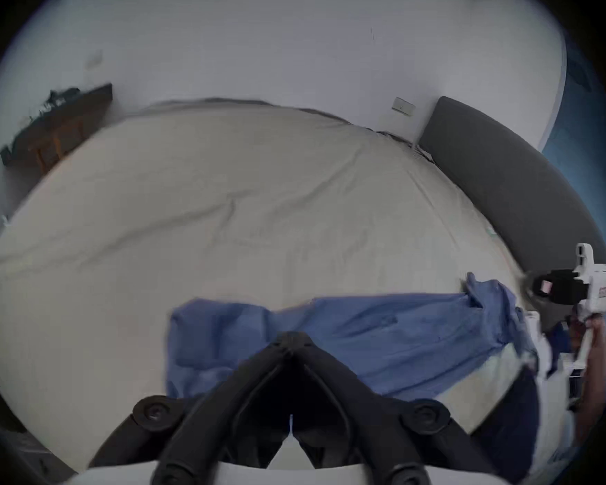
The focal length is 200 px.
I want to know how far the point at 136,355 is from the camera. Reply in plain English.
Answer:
The depth of the point at 136,355 is 12.4 cm.
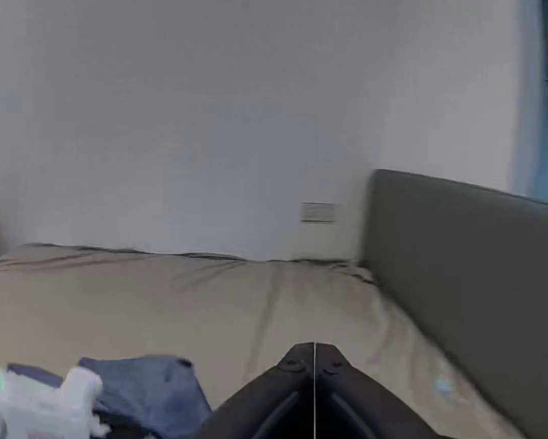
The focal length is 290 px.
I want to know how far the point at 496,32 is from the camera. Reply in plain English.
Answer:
The depth of the point at 496,32 is 59.2 cm.
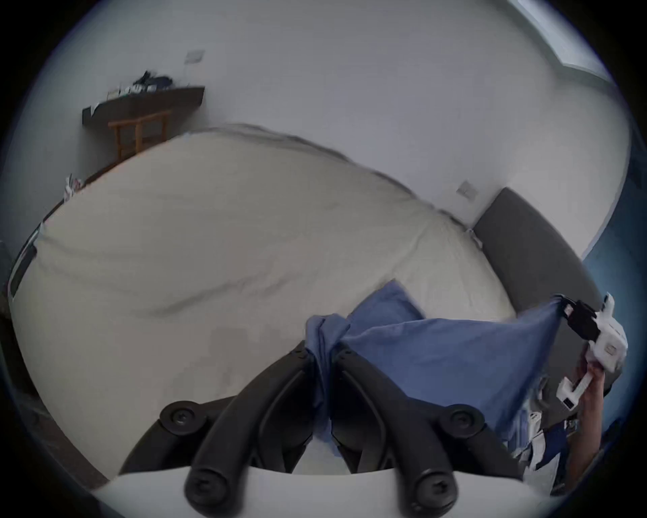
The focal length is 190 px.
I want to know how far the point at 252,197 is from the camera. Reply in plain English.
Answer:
The depth of the point at 252,197 is 47.2 cm.
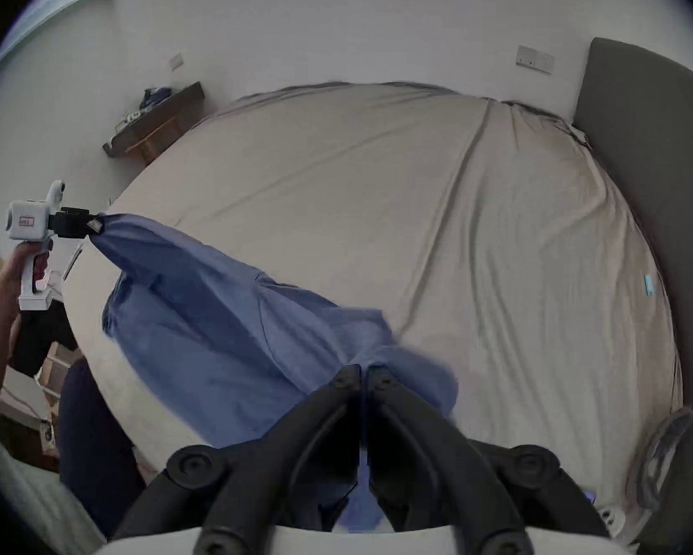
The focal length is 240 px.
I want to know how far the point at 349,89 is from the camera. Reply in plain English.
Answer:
The depth of the point at 349,89 is 89.0 cm.
